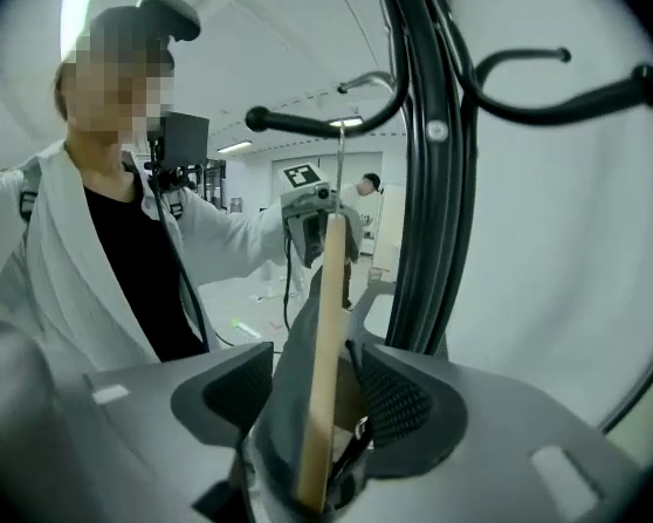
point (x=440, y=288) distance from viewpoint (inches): 4.6
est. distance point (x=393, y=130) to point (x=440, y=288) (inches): 188.7
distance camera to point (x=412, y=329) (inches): 5.3
